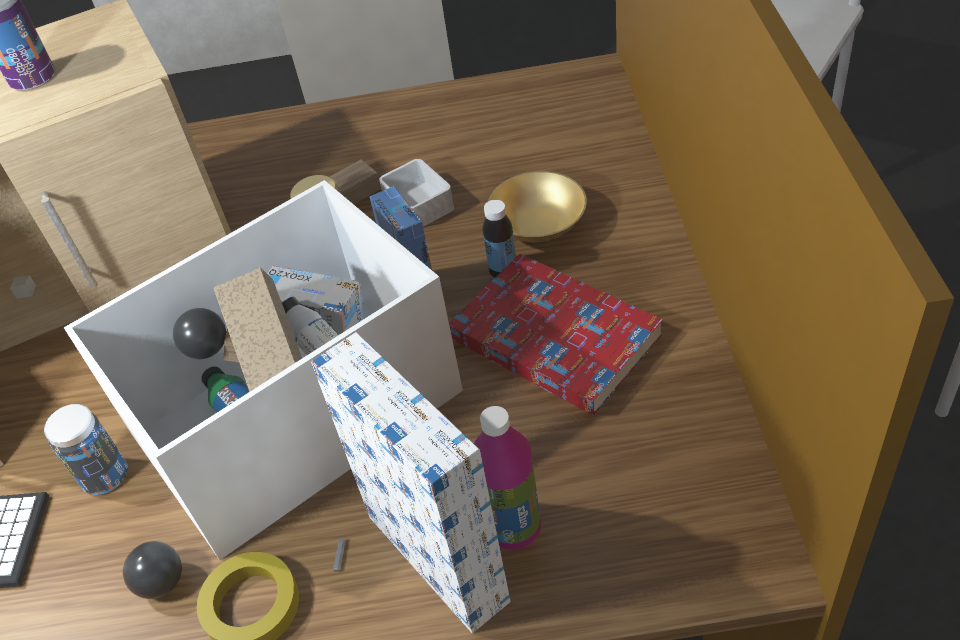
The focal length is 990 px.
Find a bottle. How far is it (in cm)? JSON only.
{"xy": [509, 479], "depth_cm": 106.7}
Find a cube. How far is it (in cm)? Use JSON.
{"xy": [23, 286], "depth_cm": 153.5}
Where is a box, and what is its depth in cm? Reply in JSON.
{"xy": [416, 478], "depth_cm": 91.8}
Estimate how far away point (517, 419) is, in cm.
130.3
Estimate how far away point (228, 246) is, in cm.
128.5
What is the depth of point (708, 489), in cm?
119.8
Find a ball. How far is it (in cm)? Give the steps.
Position in the image: (199, 333)
Edges: (199, 308), (199, 358)
Size in the image = 358 − 308 = 50 px
Real size ≈ 6.3 cm
Distance = focal length × real size ÷ size in the image = 990 × 6.3 ÷ 50 = 124.7 cm
